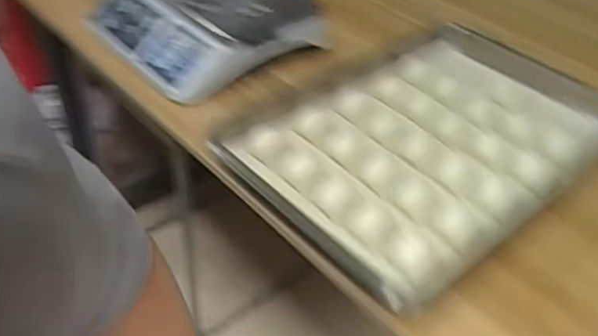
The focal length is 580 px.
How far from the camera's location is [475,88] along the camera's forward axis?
3.149ft

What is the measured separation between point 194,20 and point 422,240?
56.9 cm

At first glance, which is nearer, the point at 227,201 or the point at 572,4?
the point at 572,4

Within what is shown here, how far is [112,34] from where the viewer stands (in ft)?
3.553

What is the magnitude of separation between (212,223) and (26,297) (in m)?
1.598

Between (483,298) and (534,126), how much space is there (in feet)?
1.087

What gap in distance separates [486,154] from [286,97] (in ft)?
1.076

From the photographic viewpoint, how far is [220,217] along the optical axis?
1744 millimetres

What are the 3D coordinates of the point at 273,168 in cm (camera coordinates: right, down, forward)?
(-3.7, 0.0, 83.1)

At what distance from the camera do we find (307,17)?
3.496ft

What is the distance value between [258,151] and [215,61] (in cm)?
19.2

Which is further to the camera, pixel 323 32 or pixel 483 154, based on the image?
pixel 323 32

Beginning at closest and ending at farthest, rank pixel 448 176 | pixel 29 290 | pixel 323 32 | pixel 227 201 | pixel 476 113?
pixel 29 290
pixel 448 176
pixel 476 113
pixel 323 32
pixel 227 201

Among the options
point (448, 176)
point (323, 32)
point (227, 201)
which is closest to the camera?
point (448, 176)

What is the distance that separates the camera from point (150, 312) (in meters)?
0.350

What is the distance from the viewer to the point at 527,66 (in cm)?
101.9

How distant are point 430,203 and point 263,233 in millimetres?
1061

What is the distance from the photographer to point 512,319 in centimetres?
65.4

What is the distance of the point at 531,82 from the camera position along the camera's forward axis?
3.341 ft

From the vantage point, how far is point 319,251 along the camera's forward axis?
71.0 cm

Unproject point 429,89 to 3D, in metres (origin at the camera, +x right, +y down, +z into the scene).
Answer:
(0.232, -0.139, 1.018)

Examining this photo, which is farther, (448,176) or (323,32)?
(323,32)

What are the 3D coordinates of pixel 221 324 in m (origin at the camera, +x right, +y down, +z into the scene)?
(-0.198, 0.401, 1.490)
